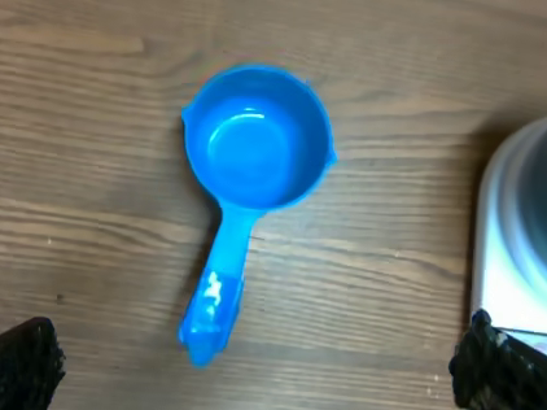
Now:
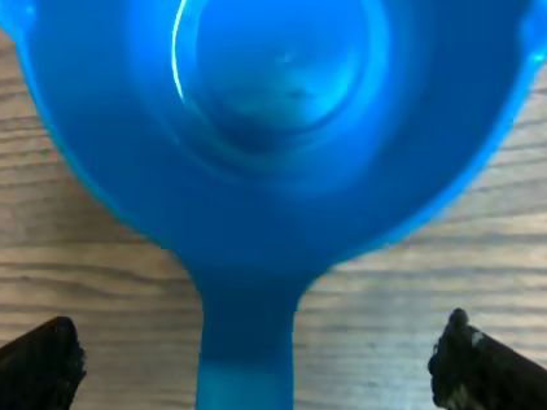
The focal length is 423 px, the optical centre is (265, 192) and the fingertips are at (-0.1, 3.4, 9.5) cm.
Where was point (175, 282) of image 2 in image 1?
[180, 243]
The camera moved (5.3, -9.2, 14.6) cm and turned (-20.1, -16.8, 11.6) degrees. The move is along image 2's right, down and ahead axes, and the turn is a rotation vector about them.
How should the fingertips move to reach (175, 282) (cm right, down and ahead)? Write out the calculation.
In image 1: (180, 243)
Lens distortion: small
Corrected for the turn = (180, 243) rotated by (20.1, 16.8, -11.6) degrees = (302, 96)
Shift in y = 96 − 282 = -186 px
Pixels from centre = 96 − 192 = -96 px
Depth = (focal length × move down − pixels from centre × move ahead) ÷ shift = (423 × (-9.2) − (-96) × 14.6) ÷ (-186) = (-3891.6 − (-1401.6)) ÷ (-186) = -2490 ÷ (-186) = 13.4 cm
Right of the camera = (x − centre x) × depth ÷ focal length = (175 − 265) × 13.4 ÷ 423 = -2.9 cm
Down from the camera = (y − centre y) × depth ÷ focal length = (282 − 192) × 13.4 ÷ 423 = 2.9 cm
Offset = (right, down, depth) − fingertips = (-2.9, 2.9, 13.4) − (-0.1, 3.4, 9.5) = (-2.8, -0.5, 3.9) cm
If I closed now, would that point be between the fingertips? no
